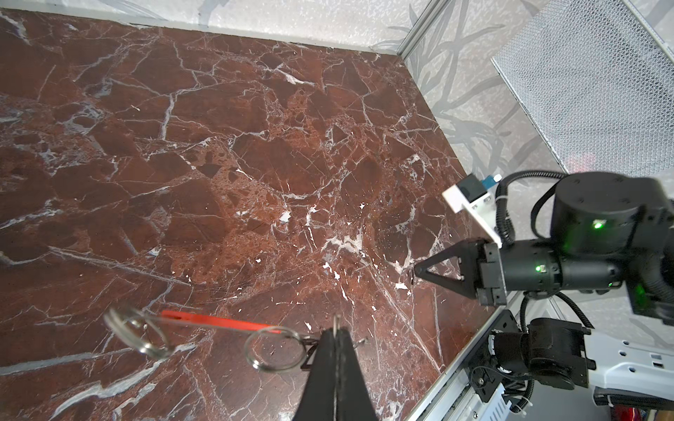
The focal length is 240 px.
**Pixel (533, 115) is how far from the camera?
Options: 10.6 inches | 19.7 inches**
19.7 inches

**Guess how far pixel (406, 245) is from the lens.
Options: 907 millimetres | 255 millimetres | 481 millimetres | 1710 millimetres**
481 millimetres

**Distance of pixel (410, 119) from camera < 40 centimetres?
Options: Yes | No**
No

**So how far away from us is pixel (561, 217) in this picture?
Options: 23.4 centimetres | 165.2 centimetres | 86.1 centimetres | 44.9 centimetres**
23.4 centimetres

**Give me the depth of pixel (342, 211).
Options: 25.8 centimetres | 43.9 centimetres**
43.9 centimetres

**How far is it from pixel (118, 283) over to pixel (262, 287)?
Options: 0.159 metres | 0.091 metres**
0.159 metres

